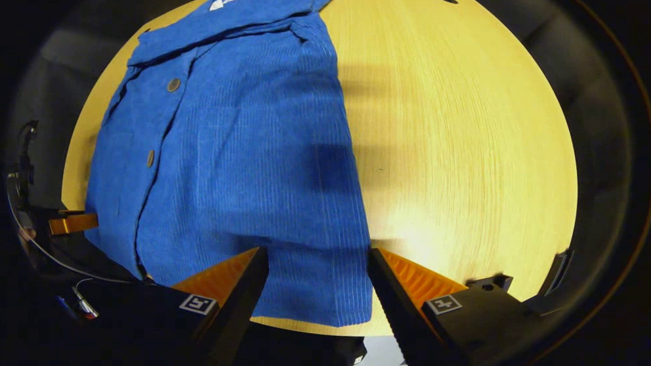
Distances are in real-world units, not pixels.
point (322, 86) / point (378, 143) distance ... 8.0 cm
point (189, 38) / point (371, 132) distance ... 29.8 cm
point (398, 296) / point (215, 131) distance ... 20.7 cm
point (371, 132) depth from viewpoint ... 17.6 cm
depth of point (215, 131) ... 17.7 cm
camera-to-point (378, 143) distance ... 17.4 cm
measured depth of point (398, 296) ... 8.6 cm
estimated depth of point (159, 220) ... 16.7 cm
